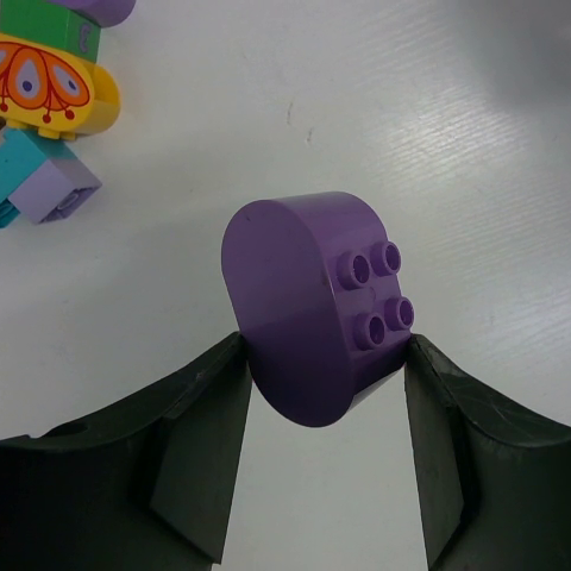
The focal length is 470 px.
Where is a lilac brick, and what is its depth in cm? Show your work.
Position in the image: (60, 187)
Endpoints: (27, 218), (83, 164)
Apparent size = sqrt((83 - 27)**2 + (218 - 164)**2) = 78 px
True size ~ 4.2 cm
Depth = focal length * true size / apparent size = 470 * 4.2 / 78 = 25.3 cm
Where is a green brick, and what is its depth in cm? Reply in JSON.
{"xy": [44, 23], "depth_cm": 22.1}
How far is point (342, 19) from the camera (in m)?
0.25
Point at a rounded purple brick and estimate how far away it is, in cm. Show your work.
Position in the image: (311, 262)
Endpoints: (293, 198), (351, 406)
Apparent size = sqrt((351 - 293)**2 + (406 - 198)**2) = 216 px
True size ~ 5.7 cm
Depth = focal length * true size / apparent size = 470 * 5.7 / 216 = 12.4 cm
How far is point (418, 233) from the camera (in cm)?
28.6
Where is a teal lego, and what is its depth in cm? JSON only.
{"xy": [6, 165], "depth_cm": 23.7}
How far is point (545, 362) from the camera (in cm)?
31.1
